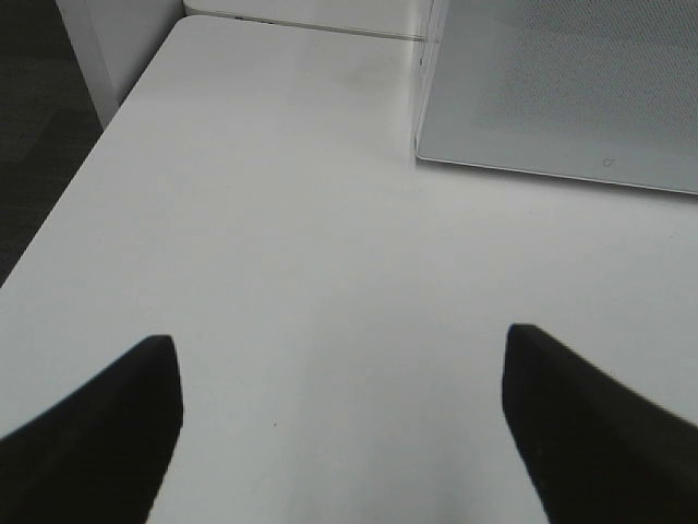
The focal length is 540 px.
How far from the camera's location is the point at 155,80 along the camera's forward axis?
62.0 cm

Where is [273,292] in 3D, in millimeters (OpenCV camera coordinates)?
(-59, 43, 432)

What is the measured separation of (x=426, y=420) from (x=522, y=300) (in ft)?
0.440

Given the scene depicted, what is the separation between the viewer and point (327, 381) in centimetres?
38.2

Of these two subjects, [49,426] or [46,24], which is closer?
[49,426]

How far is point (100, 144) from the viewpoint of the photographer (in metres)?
0.542

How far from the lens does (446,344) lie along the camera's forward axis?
40.7cm

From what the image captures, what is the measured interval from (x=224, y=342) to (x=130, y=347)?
6.7cm

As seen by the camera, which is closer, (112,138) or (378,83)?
(112,138)

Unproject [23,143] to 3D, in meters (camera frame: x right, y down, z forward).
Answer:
(-1.004, -0.294, 1.688)

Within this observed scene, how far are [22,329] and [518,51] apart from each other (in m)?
0.431

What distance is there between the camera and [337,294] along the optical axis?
1.420 feet

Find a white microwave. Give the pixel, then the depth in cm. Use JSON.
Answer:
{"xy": [556, 88], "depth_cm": 44.6}

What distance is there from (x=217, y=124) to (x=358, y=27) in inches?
10.39

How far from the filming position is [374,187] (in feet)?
1.702

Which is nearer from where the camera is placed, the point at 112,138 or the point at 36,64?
the point at 112,138

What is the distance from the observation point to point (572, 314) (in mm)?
430

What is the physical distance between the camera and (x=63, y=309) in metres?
0.414
